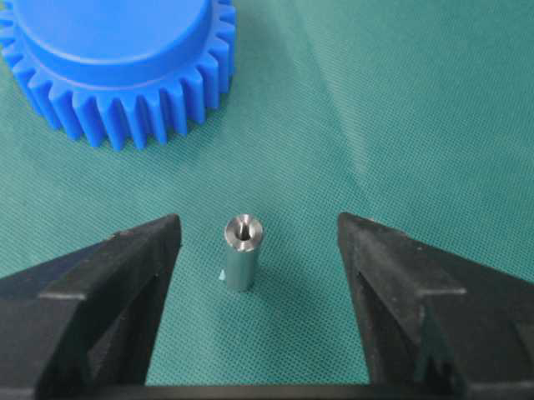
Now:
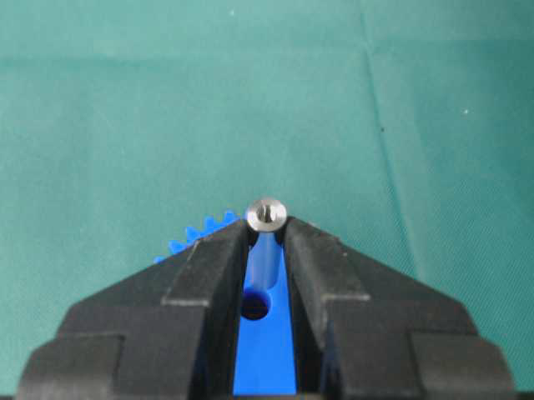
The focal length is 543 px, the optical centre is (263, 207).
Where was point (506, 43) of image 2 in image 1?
out of view
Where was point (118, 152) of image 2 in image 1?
out of view
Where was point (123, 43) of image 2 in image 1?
out of view
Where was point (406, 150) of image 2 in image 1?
out of view
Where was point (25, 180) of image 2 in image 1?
out of view
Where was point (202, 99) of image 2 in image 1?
out of view
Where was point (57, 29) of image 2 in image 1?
out of view
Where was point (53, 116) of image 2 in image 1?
out of view
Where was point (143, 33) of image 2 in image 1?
out of view
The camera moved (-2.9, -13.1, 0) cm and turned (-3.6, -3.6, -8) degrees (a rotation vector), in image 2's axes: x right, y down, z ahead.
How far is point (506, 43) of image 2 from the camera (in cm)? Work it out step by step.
Match in image 1: out of view, so can't triangulate
Depth: about 28.7 cm
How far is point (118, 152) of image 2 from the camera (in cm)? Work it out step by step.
Match in image 1: out of view, so can't triangulate
Depth: about 24.2 cm
